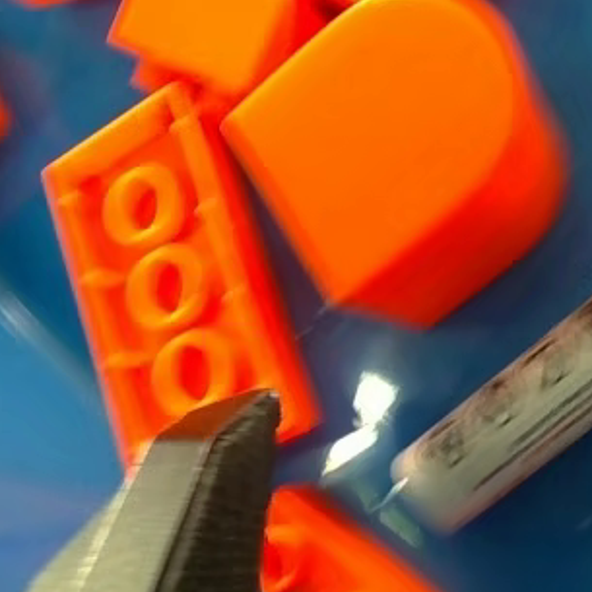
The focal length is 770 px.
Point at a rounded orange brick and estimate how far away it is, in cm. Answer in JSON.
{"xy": [400, 152], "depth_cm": 9.3}
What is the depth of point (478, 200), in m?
0.093
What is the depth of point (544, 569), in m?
0.110
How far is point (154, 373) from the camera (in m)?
0.121
